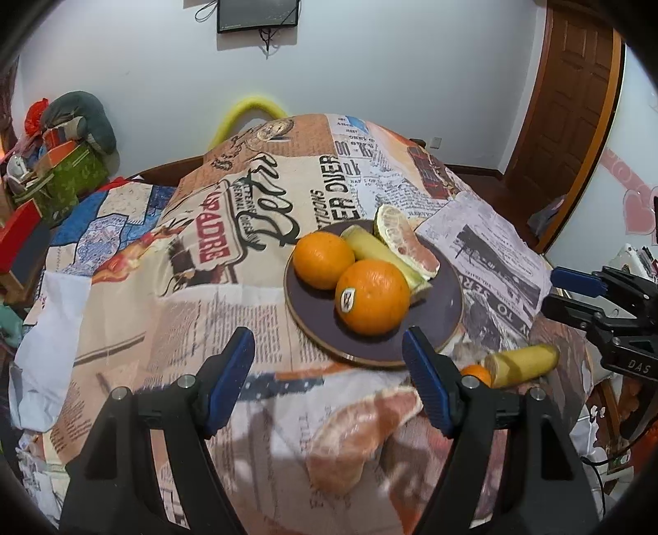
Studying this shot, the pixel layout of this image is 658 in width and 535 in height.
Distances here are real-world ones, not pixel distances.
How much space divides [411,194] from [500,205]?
5.605ft

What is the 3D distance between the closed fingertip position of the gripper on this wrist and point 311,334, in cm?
8.6

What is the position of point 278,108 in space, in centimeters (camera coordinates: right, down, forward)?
(-28.5, -86.9, 118.9)

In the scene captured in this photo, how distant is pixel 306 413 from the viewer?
0.176 metres

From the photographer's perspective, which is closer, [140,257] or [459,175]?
[140,257]

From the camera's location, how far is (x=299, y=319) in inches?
8.69

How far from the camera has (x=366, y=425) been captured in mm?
151

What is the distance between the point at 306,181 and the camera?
0.439 metres

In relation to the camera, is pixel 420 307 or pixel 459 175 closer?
pixel 420 307

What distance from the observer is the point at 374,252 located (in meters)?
0.263

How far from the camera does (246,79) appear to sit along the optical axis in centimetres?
101.6

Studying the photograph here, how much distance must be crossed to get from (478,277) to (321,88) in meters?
1.355

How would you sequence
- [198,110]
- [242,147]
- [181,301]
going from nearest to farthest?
[181,301] < [242,147] < [198,110]

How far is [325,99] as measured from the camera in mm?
1224

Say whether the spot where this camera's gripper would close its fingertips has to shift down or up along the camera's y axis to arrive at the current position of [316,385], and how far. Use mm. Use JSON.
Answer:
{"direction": "down", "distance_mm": 65}

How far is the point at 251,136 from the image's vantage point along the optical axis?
54.5 centimetres

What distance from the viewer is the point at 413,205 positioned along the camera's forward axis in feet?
1.279

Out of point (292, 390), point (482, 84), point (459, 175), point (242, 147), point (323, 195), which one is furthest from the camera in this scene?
point (459, 175)

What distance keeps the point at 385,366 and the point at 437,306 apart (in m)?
0.092

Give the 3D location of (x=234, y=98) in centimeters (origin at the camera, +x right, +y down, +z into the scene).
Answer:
(-51.6, -89.7, 107.5)

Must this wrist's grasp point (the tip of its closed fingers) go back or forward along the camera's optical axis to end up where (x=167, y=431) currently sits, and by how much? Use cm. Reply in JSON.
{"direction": "back", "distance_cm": 8.2}

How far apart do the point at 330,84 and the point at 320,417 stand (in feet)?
4.922

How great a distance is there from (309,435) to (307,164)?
451 millimetres

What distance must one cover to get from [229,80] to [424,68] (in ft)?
3.797

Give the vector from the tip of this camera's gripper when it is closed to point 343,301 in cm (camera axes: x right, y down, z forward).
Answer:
(1.1, -0.5, 7.7)

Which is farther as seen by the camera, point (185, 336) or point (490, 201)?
point (490, 201)

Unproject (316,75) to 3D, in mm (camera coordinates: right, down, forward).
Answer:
(-74, -1034, 1099)
